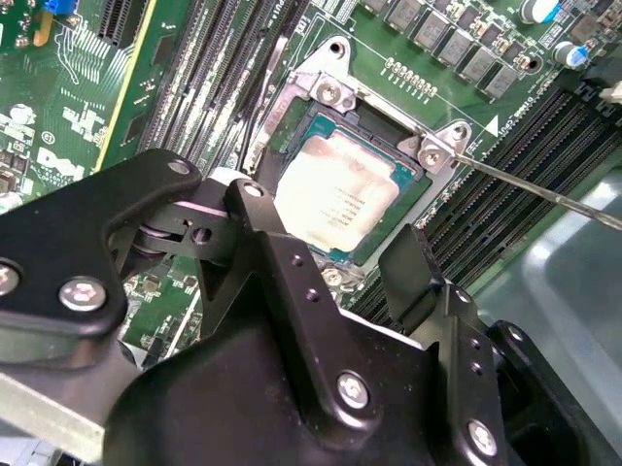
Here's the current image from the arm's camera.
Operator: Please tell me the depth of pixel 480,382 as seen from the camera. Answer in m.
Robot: 0.079 meters
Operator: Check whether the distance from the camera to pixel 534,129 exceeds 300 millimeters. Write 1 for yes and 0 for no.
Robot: 0
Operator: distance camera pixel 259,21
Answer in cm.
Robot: 12.9 centimeters
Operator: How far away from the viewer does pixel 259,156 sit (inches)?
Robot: 6.1 inches
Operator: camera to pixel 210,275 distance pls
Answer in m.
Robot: 0.110 meters
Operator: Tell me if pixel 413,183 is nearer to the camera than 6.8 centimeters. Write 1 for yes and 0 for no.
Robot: 0
